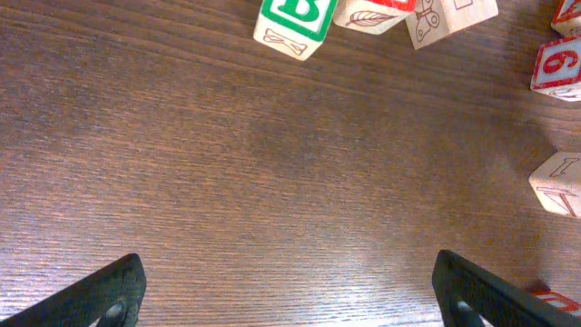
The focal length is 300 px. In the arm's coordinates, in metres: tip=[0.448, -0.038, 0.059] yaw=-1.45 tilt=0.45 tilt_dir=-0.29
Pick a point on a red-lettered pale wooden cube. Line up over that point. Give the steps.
Red-lettered pale wooden cube: at (556, 82)
Where the gripper would land: (266, 219)
Error right in the image ~ 0.169 m
Error up in the image ~ 0.080 m
Image right, in the arm's axes = (cos(yaw), sin(yaw)) = (cos(-1.45), sin(-1.45)) = (0.121, -0.993)
Image up, in the arm's axes = (-sin(yaw), cos(yaw)) = (0.993, 0.121)
Move = error right * image right + error up * image up = 0.169 * (0.121, -0.993) + 0.080 * (0.993, 0.121) = (0.100, -0.158) m
Goal = tip + move = (0.448, -0.038) + (0.100, -0.158) = (0.548, -0.196) m
Distance to move = sqrt(0.100**2 + (-0.158)**2) = 0.187 m
Lined up to begin with (within 0.02 m)? 0.187 >= 0.02, so no
